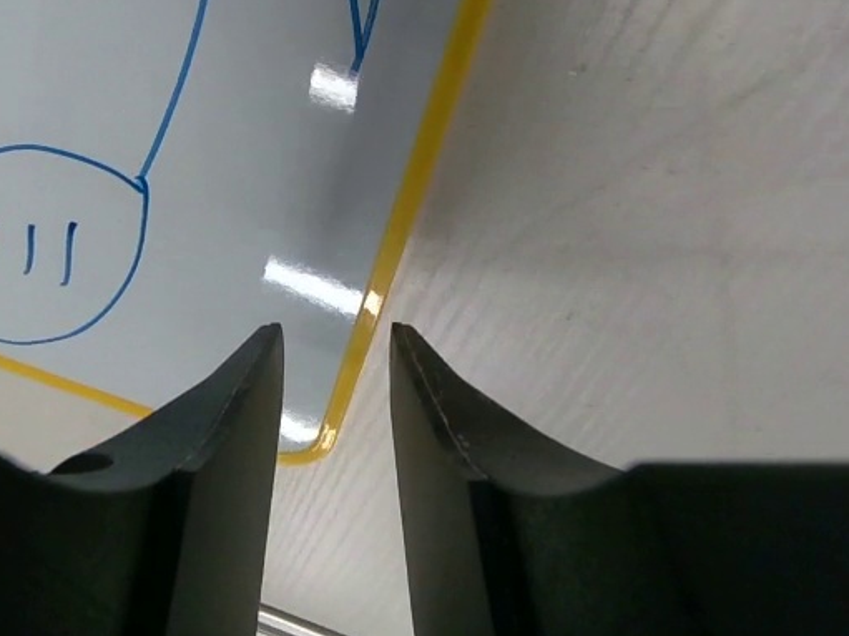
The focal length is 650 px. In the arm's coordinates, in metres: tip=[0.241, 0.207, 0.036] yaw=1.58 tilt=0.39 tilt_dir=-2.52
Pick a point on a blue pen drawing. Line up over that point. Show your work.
Blue pen drawing: at (32, 239)
Where the gripper would land: (356, 280)
Gap right in the picture ≈ -0.096 m
Gap up in the picture ≈ 0.001 m
Picture right, in the arm's axes = (cos(yaw), sin(yaw)) = (cos(1.58), sin(1.58)) = (-0.009, 1.000)
Picture up, in the arm's axes = (-sin(yaw), cos(yaw)) = (-1.000, -0.009)
Move = gap right × picture right + gap up × picture up = -0.096 × (-0.009, 1.000) + 0.001 × (-1.000, -0.009) = (0.000, -0.096) m
Goal = tip + move = (0.241, 0.207) + (0.000, -0.096) = (0.241, 0.111) m
Length of the move = √(0.000² + (-0.096)²) = 0.096 m
Already lined up (within 0.02 m)? 0.096 ≥ 0.02, so no
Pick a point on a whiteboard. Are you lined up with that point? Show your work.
Whiteboard: at (117, 93)
Where the gripper would land: (356, 280)
Gap right in the picture ≈ -0.059 m
Gap up in the picture ≈ 0.047 m
Picture right, in the arm's axes = (cos(yaw), sin(yaw)) = (cos(1.58), sin(1.58)) = (-0.009, 1.000)
Picture up, in the arm's axes = (-sin(yaw), cos(yaw)) = (-1.000, -0.009)
Move = gap right × picture right + gap up × picture up = -0.059 × (-0.009, 1.000) + 0.047 × (-1.000, -0.009) = (-0.046, -0.059) m
Goal = tip + move = (0.241, 0.207) + (-0.046, -0.059) = (0.195, 0.148) m
Length of the move = √((-0.046)² + (-0.059)²) = 0.075 m
Lined up (within 0.02 m)? 0.075 ≥ 0.02, so no
